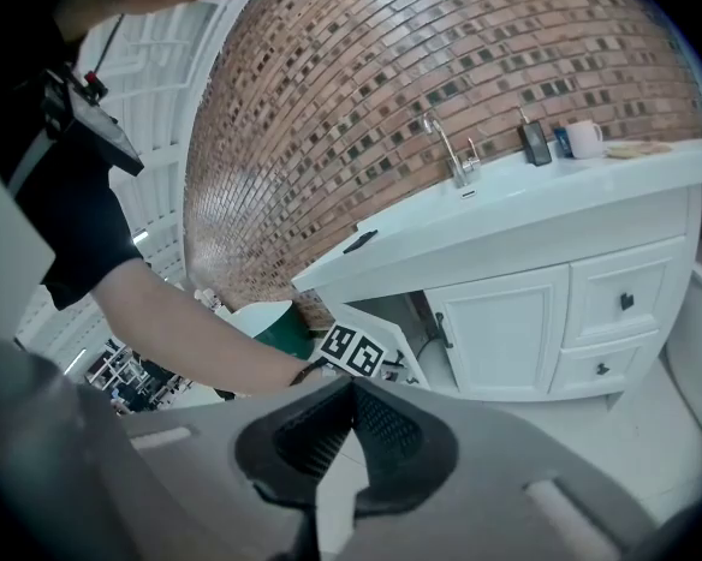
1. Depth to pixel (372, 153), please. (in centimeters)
68 cm
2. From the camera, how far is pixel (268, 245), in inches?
55 in
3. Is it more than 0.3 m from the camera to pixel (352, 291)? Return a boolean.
True
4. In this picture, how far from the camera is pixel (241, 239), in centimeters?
157 cm
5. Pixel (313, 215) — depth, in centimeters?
102 cm
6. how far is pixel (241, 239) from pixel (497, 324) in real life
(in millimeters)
1906 mm
